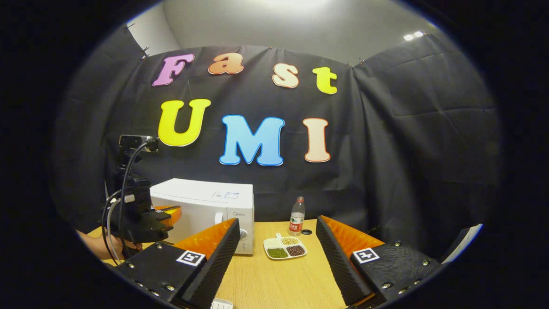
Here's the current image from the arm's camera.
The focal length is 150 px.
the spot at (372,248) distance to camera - 6 cm
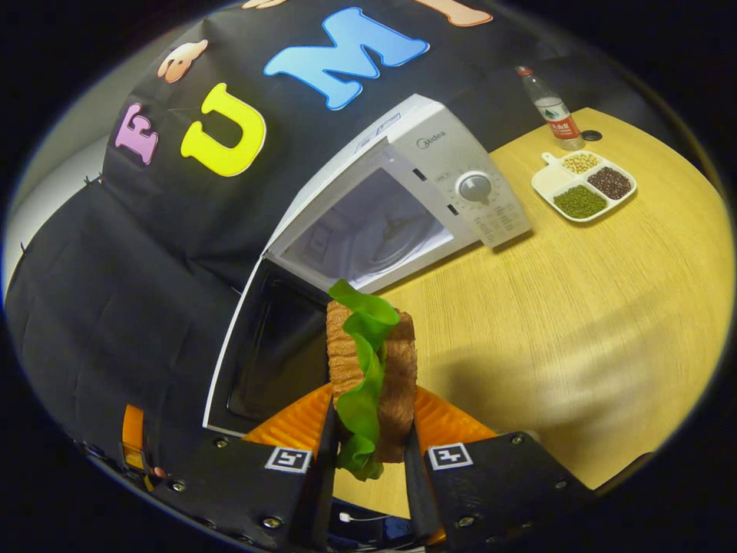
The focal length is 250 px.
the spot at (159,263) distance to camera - 81 cm
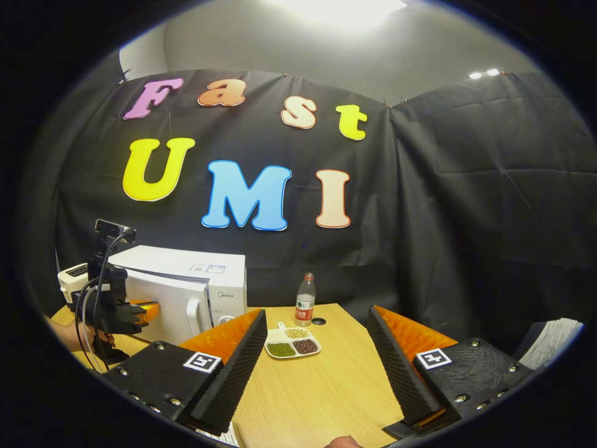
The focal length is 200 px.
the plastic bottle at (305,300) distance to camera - 57 cm
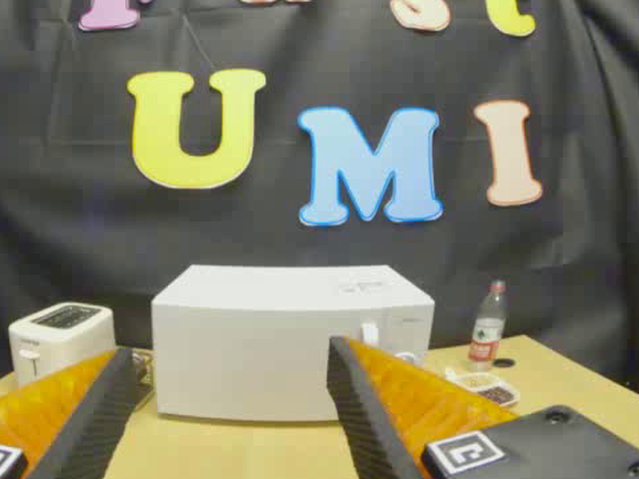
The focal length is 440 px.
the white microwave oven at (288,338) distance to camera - 64 cm
